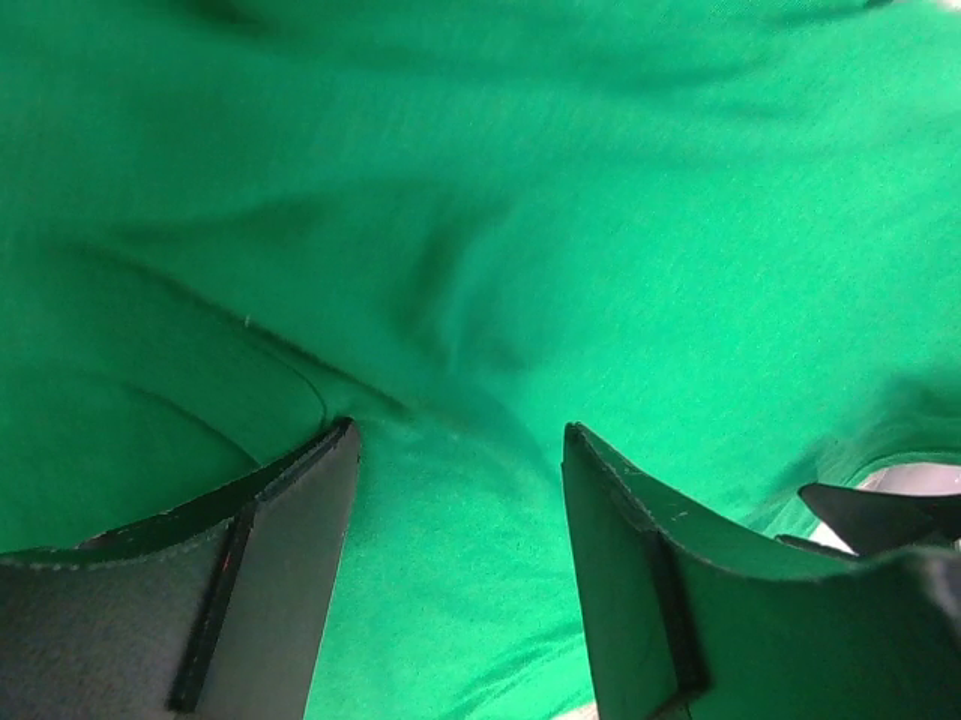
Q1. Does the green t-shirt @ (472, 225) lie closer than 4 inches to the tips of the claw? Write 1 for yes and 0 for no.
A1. 1

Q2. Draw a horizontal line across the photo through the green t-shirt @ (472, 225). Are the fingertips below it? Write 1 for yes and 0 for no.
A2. 1

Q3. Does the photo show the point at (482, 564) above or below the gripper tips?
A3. below

